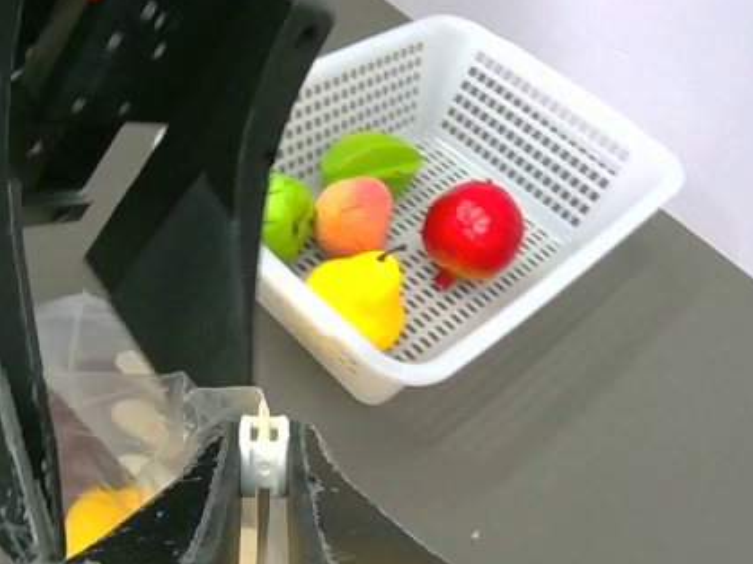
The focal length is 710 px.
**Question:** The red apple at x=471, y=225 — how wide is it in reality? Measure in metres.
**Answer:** 0.075

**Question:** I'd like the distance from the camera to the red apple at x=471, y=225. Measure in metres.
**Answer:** 0.529

